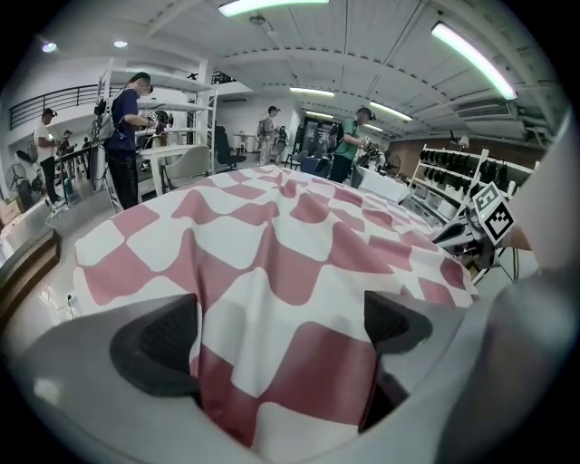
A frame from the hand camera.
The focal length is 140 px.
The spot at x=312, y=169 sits 9.5 feet from the camera.
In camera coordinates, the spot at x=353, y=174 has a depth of 6.0 feet.
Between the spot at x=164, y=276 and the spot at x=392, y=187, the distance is 7.0 feet.
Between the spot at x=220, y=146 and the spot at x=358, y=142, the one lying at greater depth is the spot at x=220, y=146.
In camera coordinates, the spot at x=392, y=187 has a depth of 4.8 feet.
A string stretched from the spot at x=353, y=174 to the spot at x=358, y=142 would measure 1.5 feet.
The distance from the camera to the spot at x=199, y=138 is 7.9 feet.
